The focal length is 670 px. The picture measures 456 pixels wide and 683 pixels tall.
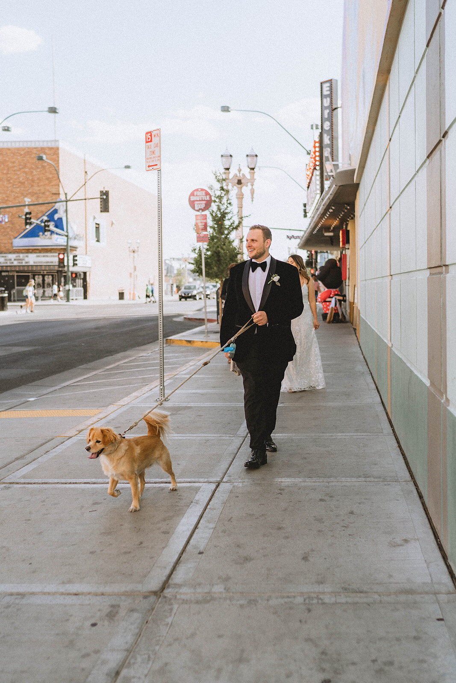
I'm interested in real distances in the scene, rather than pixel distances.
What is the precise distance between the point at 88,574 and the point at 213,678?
1146 millimetres

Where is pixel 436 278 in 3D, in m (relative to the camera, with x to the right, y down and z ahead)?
(1.18, -0.36, 3.79)

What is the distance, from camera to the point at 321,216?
22188 millimetres

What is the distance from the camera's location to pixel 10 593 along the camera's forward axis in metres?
3.30

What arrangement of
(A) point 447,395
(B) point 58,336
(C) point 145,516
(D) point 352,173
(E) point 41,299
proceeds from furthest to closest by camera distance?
(E) point 41,299 > (B) point 58,336 > (D) point 352,173 > (C) point 145,516 > (A) point 447,395

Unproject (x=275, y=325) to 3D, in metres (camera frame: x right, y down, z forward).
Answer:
(0.40, -0.14, 5.57)

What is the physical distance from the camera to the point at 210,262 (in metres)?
25.2

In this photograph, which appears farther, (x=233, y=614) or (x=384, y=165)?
(x=384, y=165)

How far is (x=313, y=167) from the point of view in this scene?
27859mm

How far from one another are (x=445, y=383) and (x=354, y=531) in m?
1.06

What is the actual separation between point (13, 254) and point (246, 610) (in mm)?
61304

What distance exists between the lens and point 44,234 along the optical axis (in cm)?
5866

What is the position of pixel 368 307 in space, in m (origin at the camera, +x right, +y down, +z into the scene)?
(2.26, -0.55, 10.80)

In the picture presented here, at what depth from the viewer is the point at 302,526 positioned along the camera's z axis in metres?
4.08

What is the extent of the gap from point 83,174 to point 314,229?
4485 centimetres

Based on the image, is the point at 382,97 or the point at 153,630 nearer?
the point at 153,630

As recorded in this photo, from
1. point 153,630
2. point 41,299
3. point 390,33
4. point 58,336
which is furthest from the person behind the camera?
point 41,299

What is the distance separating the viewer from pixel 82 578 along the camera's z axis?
11.3 ft

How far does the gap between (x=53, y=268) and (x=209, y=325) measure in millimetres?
39459

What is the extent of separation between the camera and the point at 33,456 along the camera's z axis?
6043 millimetres

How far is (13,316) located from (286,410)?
29981mm

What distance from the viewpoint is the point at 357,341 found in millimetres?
15555
